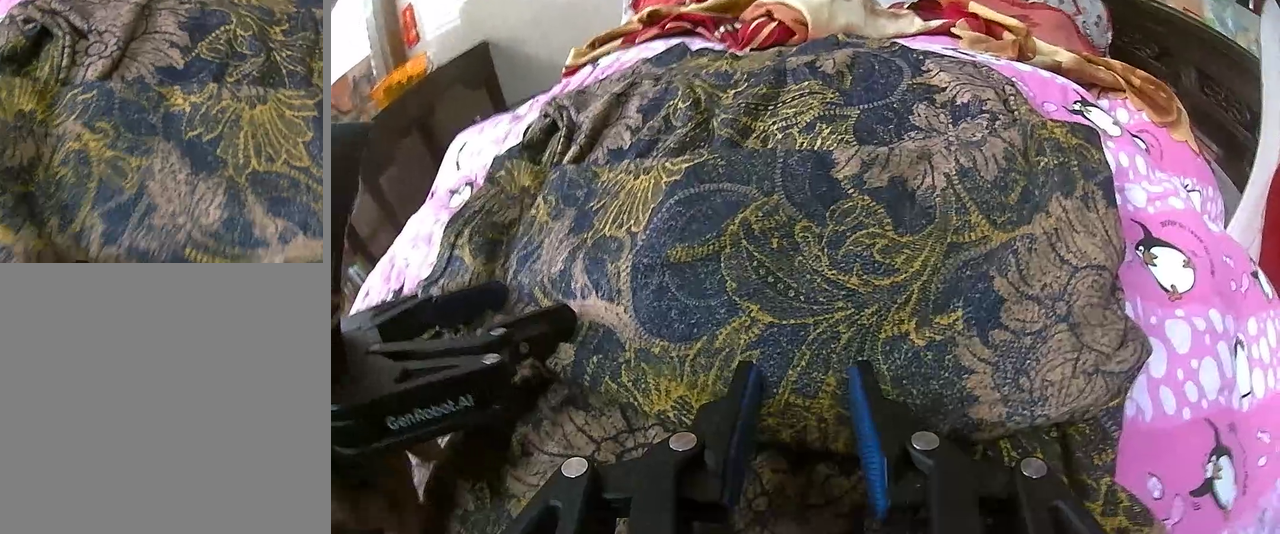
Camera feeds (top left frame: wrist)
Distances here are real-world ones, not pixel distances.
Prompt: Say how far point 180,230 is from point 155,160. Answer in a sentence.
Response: Going straight from point 180,230 to point 155,160 covers 3.7 cm.

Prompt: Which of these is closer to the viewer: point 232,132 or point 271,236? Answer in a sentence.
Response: In this photo, of point 232,132 and point 271,236, the one closer to the camera is point 271,236.

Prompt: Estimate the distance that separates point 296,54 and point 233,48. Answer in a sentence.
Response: The real-world distance between point 296,54 and point 233,48 is approximately 4.8 cm.

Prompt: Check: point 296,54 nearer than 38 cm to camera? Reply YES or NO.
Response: YES

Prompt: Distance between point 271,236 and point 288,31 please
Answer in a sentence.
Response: The real-world distance between point 271,236 and point 288,31 is approximately 15.4 cm.

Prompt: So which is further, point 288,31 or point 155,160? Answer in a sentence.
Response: Given point 288,31 and point 155,160, the farther one from the lens is point 288,31.

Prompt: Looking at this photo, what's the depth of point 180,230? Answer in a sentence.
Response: The camera is separated from point 180,230 by 11.3 cm.

